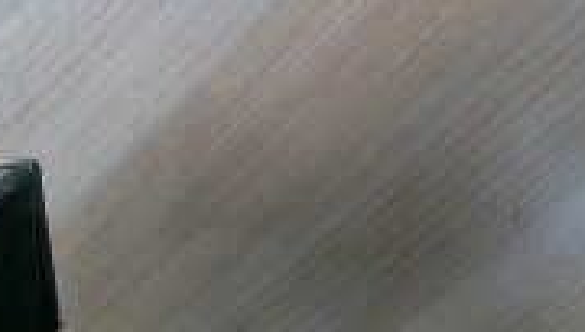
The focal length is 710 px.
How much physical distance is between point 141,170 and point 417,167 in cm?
4.6

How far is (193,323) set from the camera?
0.423 ft

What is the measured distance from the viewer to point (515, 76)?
107 mm

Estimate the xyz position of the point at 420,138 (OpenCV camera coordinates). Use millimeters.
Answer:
(21, -4, 112)

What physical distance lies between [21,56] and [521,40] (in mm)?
78

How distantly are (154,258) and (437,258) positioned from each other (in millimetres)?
49

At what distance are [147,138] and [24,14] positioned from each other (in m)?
0.027

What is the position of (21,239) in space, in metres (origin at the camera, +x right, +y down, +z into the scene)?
(-0.031, 0.009, 0.083)

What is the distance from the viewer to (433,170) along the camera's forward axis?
0.372 feet

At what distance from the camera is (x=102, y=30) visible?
4.42 inches

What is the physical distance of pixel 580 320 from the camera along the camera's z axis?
119 mm

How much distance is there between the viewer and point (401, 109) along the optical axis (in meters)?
0.111

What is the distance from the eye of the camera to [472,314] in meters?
0.121

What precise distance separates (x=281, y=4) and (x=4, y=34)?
0.044 metres

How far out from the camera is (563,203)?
0.113m

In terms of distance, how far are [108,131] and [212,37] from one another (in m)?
0.024

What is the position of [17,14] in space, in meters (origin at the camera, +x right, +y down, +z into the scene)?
(-0.043, -0.024, 0.113)

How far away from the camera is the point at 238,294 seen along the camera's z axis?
0.125 meters
